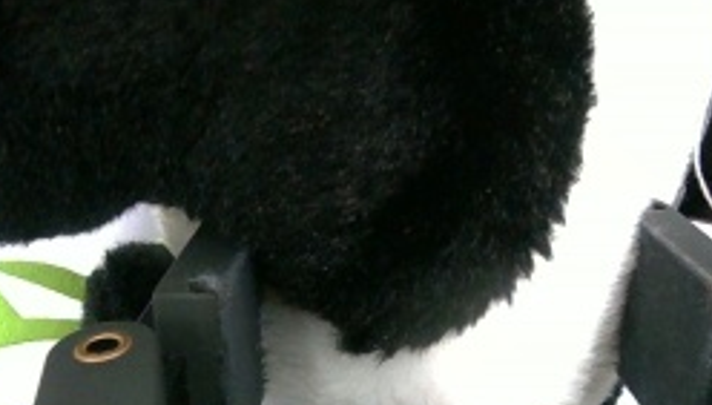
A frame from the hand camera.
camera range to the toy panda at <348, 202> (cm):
7.6
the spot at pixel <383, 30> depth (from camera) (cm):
7.1
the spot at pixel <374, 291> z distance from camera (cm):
8.1
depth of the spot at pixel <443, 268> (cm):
7.9
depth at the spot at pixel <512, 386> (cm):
9.0
